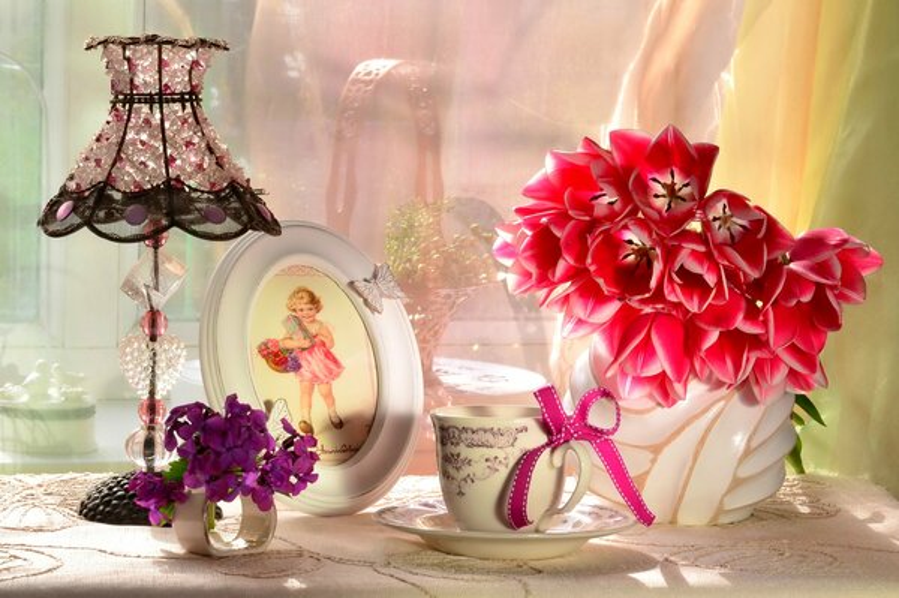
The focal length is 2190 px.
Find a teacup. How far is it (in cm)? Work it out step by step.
Pixel: (495, 462)
Opposite edges: (435, 435), (579, 501)
Size in the image = sqrt((579 - 435)^2 + (501 - 435)^2) = 158 px
True size ≈ 9.0 cm
Distance from the camera = focal length * true size / size in the image = 2190 * 9.0 / 158 = 124.7 cm
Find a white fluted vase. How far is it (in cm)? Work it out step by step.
Pixel: (695, 451)
Opposite edges: (570, 391), (782, 466)
Size in the image = sqrt((782 - 570)^2 + (466 - 391)^2) = 225 px
True size ≈ 13.7 cm
Distance from the camera = focal length * true size / size in the image = 2190 * 13.7 / 225 = 133.3 cm
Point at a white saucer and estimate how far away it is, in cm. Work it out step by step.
Pixel: (504, 541)
Opposite edges: (375, 517), (630, 526)
Size in the image = sqrt((630 - 375)^2 + (526 - 517)^2) = 255 px
True size ≈ 14.3 cm
Distance from the camera = focal length * true size / size in the image = 2190 * 14.3 / 255 = 122.8 cm
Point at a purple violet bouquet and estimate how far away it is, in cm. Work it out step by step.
Pixel: (225, 459)
Opposite edges: (131, 480), (315, 445)
Size in the image = sqrt((315 - 131)^2 + (480 - 445)^2) = 187 px
True size ≈ 10.2 cm
Distance from the camera = focal length * true size / size in the image = 2190 * 10.2 / 187 = 119.5 cm
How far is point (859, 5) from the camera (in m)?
1.537
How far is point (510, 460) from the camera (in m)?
1.234
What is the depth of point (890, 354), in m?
1.481
